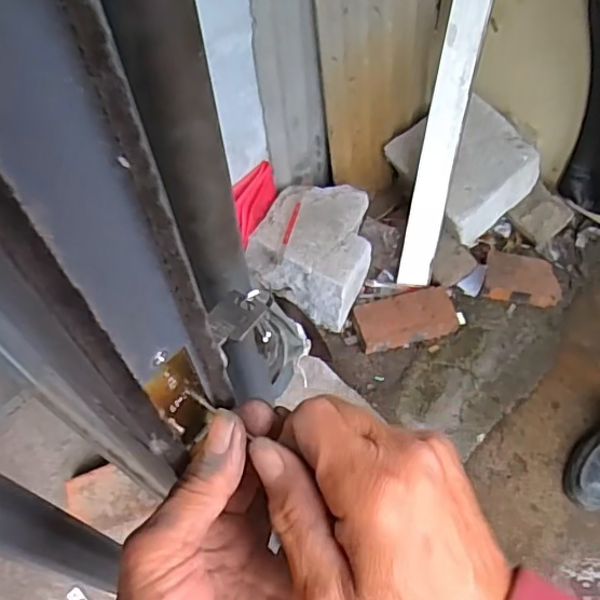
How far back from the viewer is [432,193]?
48.42 inches

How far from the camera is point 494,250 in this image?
1324 millimetres

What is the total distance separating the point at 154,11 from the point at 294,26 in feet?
2.931

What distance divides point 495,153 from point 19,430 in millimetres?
1049

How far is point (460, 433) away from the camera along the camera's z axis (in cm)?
122.6

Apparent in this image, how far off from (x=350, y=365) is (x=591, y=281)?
0.577m

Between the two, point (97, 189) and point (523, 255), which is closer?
point (97, 189)

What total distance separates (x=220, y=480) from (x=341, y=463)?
0.173 ft

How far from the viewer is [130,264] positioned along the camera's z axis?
0.176 meters

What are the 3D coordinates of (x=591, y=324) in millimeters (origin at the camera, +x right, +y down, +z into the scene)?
(644, 54, 1355)

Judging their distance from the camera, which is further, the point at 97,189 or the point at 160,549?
the point at 160,549

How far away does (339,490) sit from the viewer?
0.731ft

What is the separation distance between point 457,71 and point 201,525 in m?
1.051

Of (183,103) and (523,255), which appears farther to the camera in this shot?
(523,255)

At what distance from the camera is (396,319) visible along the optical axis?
127.4cm

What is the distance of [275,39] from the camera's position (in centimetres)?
103.3

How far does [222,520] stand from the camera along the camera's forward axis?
281 mm

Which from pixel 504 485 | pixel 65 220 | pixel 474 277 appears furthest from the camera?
pixel 474 277

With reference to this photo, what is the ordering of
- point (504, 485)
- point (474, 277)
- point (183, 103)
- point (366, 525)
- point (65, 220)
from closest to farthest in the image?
1. point (65, 220)
2. point (366, 525)
3. point (183, 103)
4. point (504, 485)
5. point (474, 277)

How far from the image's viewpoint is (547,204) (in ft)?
4.330

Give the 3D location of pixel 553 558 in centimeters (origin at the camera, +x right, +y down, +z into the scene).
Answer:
(46.1, 47.1, 112.0)

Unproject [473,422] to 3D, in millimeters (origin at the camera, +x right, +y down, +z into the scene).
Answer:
(347, 245, 1231)

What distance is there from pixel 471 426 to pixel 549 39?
771mm
